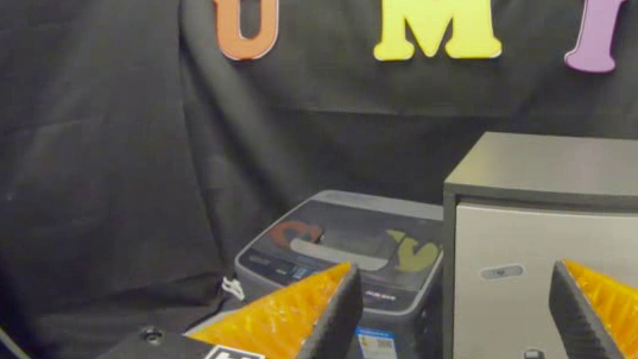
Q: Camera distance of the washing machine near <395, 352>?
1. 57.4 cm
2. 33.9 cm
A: 1.
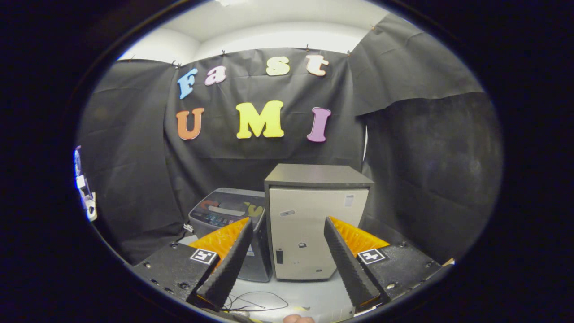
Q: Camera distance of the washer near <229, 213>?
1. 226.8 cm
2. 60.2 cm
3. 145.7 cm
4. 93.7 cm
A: 2.
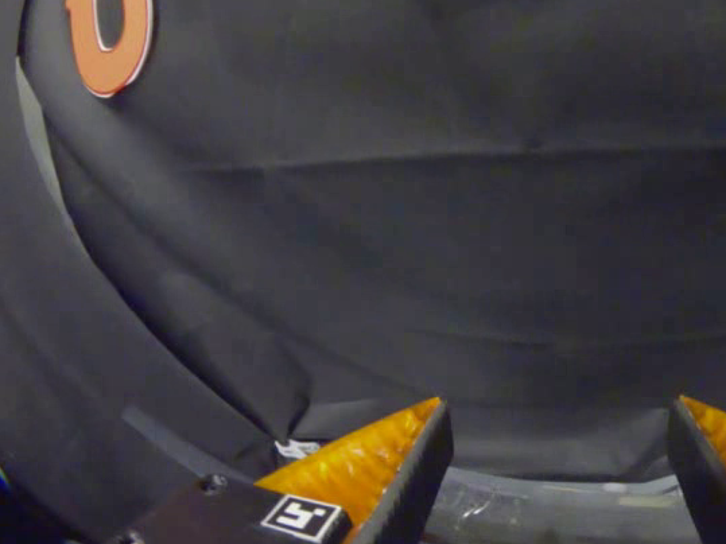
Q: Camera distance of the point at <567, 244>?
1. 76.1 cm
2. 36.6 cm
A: 2.
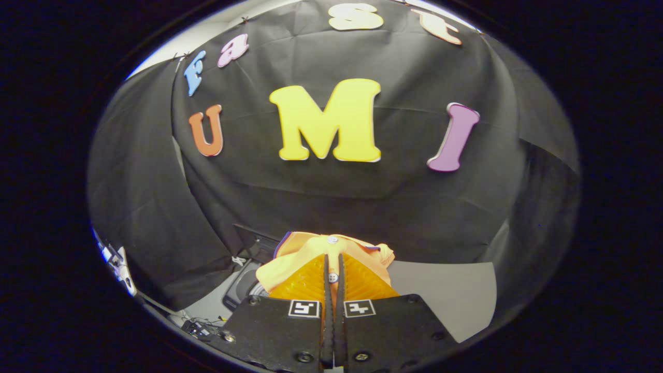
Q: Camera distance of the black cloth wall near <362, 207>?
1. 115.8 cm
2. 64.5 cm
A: 2.
